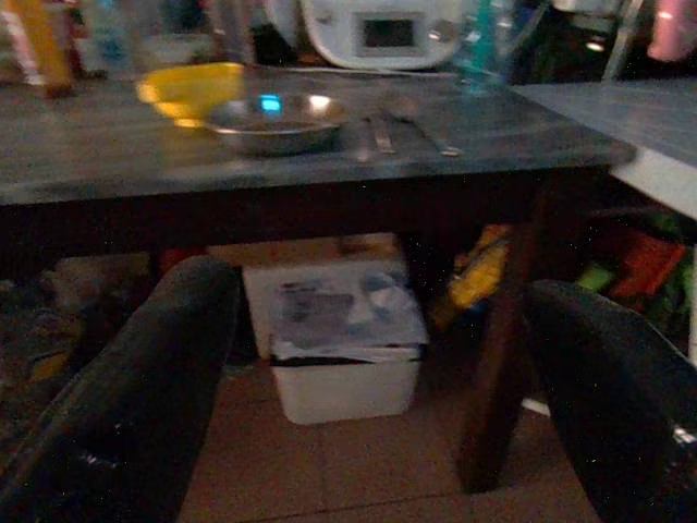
how far away is pixel (363, 444) from the camera in this shot
In cm, please. Just the number. -> 93.1
How far from the camera would you say pixel (400, 242) is, in cm? Just the number. -> 107.1
Say the depth of the metal plate at (273, 117). In cm, please. Just the number. -> 50.6
What's the distance from my viewpoint to the bin at (342, 350), in cm? Just the number. -> 84.2
What is the distance between the camera and pixel (301, 195), in cm? Just the number. -> 42.6
Could you tell me how far apart the bin at (342, 350) and the cutlery at (382, 136) really are, in cm? Just the number. -> 47.7
